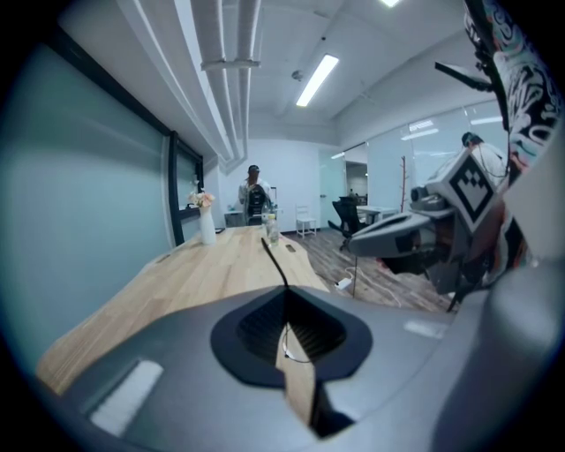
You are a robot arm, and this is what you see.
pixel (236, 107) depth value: 2.40m
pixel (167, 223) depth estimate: 1.07m
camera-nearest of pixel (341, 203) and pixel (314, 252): Pixel (341, 203)
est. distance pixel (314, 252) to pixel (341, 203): 1.01m
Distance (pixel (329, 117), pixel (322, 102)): 0.82m
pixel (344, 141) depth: 3.37m
